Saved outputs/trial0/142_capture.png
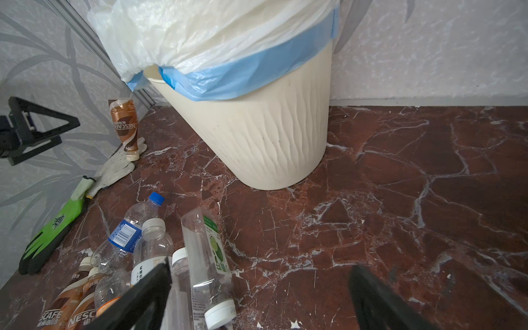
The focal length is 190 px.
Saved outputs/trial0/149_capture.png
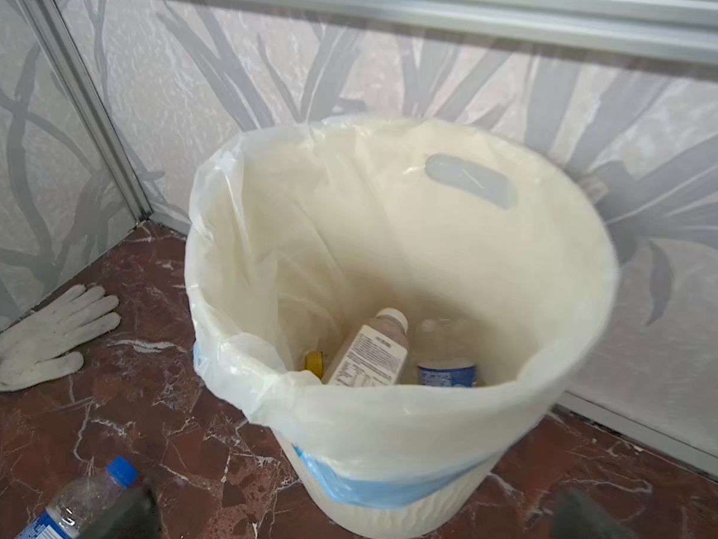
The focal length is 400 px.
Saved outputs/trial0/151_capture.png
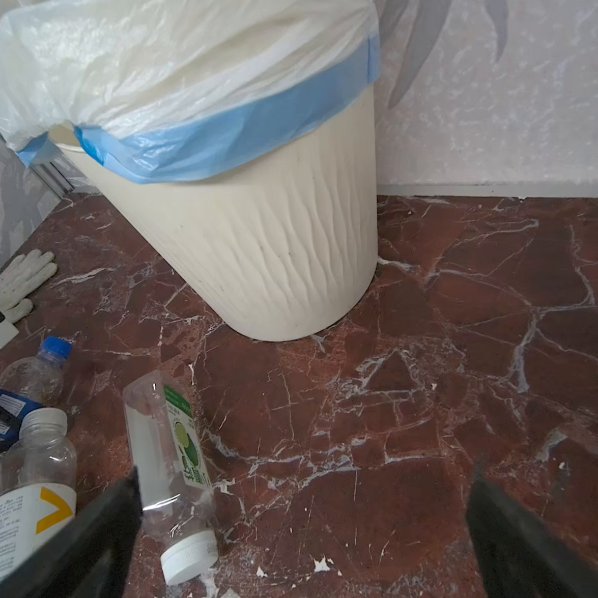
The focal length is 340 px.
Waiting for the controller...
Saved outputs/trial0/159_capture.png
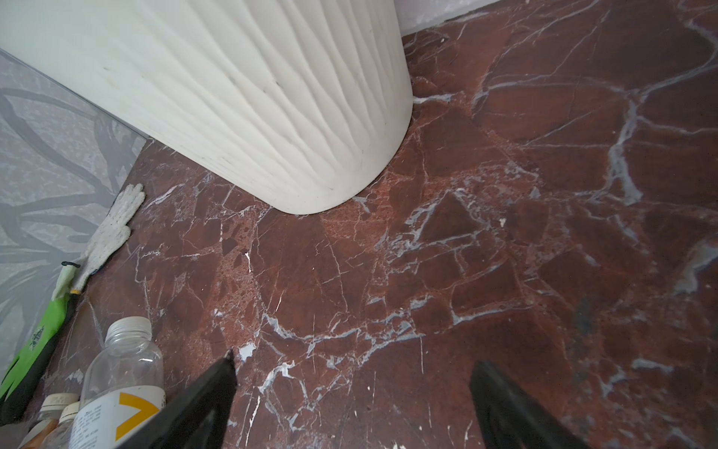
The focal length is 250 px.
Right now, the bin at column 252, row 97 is 14.4 cm from the gripper tips.
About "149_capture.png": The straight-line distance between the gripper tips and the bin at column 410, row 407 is 8.5 cm.
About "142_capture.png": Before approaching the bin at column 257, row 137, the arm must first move 0.3 cm right and 1.3 cm up.
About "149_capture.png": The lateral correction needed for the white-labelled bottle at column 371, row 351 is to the right.
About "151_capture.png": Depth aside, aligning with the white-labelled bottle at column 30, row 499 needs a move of 22.8 cm left and 18.8 cm down.
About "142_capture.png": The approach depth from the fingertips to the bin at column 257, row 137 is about 16.3 cm.
